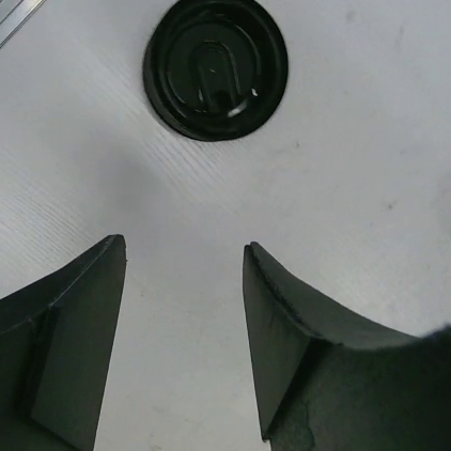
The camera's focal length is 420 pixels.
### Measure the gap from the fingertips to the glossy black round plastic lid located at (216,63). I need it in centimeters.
roughly 16.3 cm

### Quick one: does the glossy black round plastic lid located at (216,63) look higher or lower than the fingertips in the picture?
higher

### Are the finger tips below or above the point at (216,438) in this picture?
above

